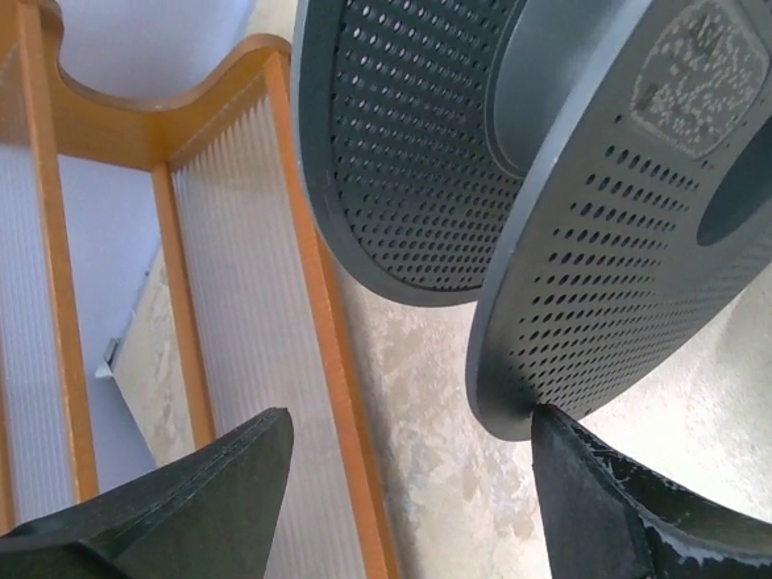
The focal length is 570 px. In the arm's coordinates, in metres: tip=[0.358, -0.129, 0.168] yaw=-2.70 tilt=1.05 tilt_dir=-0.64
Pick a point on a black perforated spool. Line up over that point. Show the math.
Black perforated spool: at (672, 194)
Going straight down, the gripper lands at: (626, 385)
Error right in the picture: about 0.068 m
Error up in the picture: about 0.048 m
Picture right, in the arm's axes = (cos(yaw), sin(yaw)) = (cos(-2.70), sin(-2.70)) = (-0.904, -0.427)
Picture up, in the arm's axes = (-sin(yaw), cos(yaw)) = (0.427, -0.904)
Move = error right * picture right + error up * picture up = 0.068 * (-0.904, -0.427) + 0.048 * (0.427, -0.904) = (-0.041, -0.072) m
Goal = tip + move = (0.358, -0.129) + (-0.041, -0.072) = (0.317, -0.201) m
Length of the move = sqrt((-0.041)^2 + (-0.072)^2) = 0.083 m
Lined up before moving (within 0.02 m)? 0.083 >= 0.02, so no
